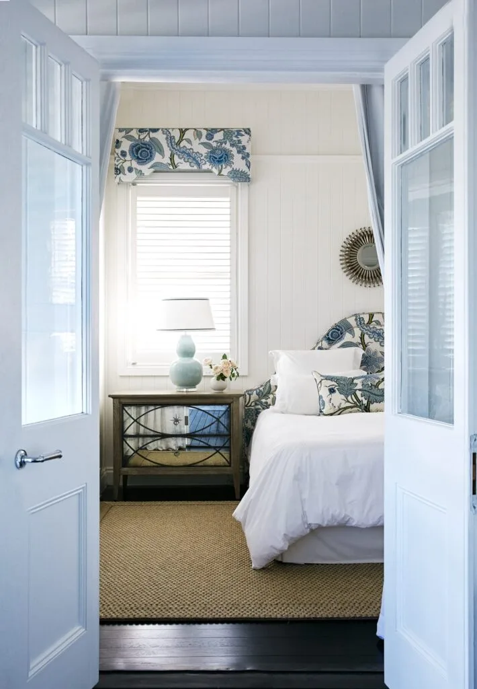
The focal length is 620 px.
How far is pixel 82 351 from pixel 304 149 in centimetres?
372

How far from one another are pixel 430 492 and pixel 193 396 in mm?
3013

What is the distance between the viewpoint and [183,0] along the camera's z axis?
239 centimetres

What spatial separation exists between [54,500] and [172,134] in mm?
3919

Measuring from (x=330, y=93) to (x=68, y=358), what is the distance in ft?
13.5

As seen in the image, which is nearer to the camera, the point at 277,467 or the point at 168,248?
the point at 277,467

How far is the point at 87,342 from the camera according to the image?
7.38 feet

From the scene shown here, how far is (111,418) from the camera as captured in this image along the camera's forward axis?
5.33 metres

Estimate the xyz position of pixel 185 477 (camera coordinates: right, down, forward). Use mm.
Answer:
(-457, 1149, 5352)

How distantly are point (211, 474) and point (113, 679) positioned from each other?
2667 millimetres

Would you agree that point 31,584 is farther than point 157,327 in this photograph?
No

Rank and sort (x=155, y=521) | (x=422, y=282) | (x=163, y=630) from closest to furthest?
(x=422, y=282) < (x=163, y=630) < (x=155, y=521)

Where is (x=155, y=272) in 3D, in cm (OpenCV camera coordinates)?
(-72, -62, 534)

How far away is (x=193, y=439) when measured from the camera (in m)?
4.91

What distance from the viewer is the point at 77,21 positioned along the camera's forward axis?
7.86 feet

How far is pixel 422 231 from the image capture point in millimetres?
2115

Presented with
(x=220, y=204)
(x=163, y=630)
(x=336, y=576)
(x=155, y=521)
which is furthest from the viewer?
(x=220, y=204)

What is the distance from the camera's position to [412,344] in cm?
218

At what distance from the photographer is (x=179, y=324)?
490 centimetres

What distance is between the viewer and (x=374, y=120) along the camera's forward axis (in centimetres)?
266

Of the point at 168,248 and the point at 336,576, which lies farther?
the point at 168,248

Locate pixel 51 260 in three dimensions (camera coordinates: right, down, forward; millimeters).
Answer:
(-628, -281, 2076)

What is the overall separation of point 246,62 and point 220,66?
0.10m
